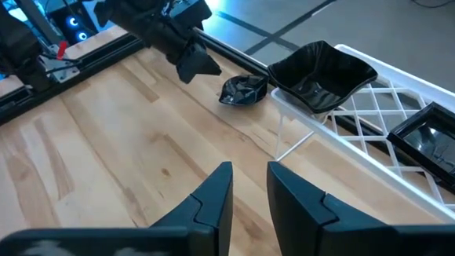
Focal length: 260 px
<question>If I push the small dark dish @ (437, 137) from its right side, will it move away from the centre or toward the centre of the photo?</question>
<answer>toward the centre</answer>
<question>If an object sitting exactly at the photo's centre swapped places with the small dark dish @ (437, 137), which way would the small dark dish @ (437, 137) move, left or right?</question>
<answer>left</answer>
